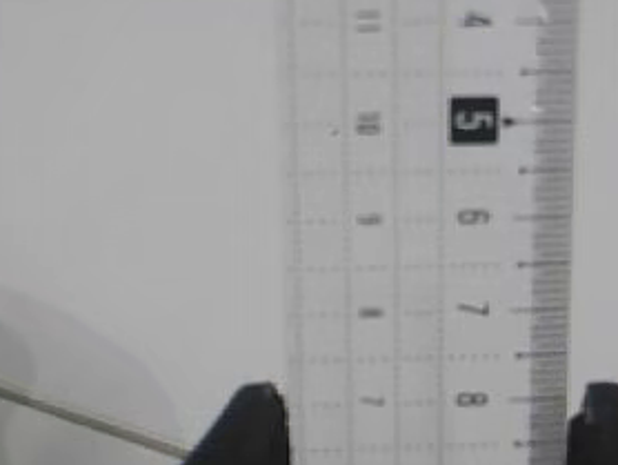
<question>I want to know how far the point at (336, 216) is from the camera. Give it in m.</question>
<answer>approximately 0.119 meters</answer>
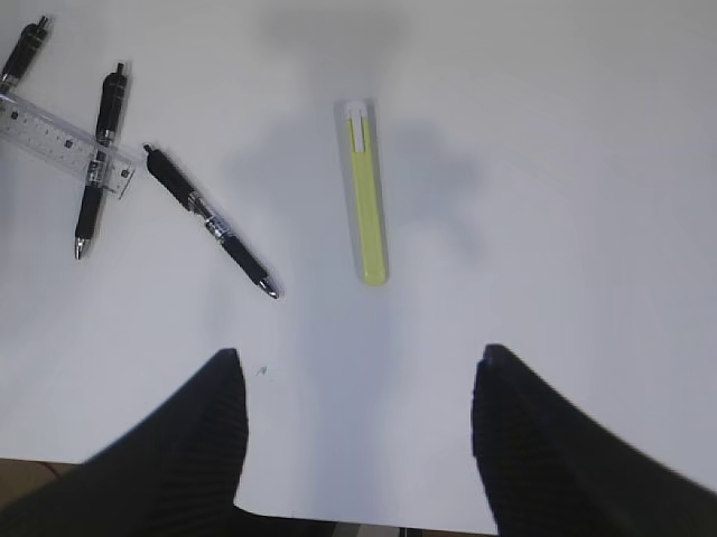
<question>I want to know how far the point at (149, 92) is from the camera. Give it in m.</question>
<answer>approximately 0.410 meters</answer>
